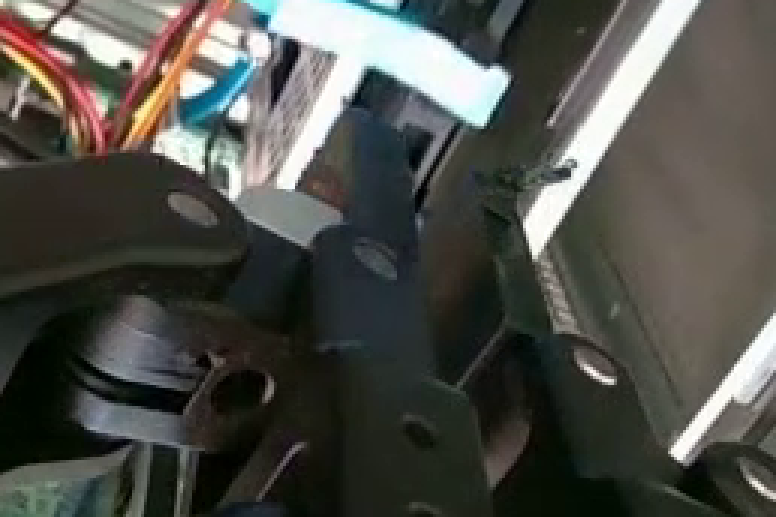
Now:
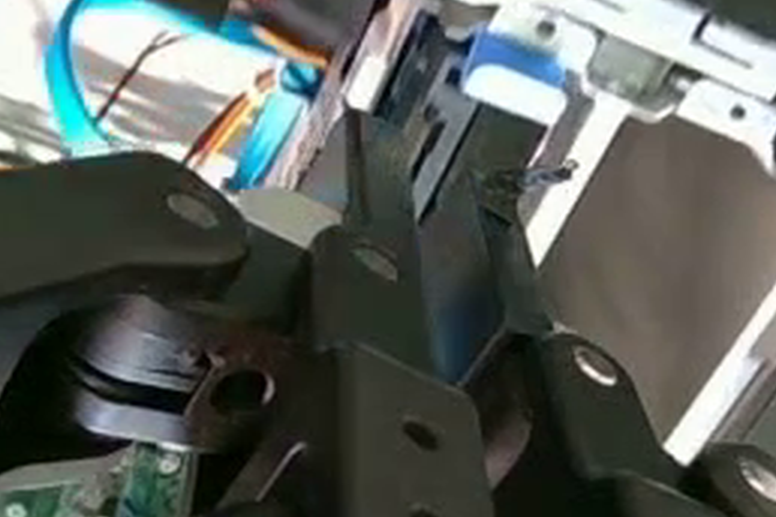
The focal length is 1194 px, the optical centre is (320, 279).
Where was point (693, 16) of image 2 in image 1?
out of view
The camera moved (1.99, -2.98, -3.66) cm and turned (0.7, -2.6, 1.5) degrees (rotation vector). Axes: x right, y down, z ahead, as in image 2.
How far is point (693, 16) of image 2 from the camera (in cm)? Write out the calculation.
Same point in image 1: out of view, so can't triangulate
Estimated depth ≈ 18.0 cm
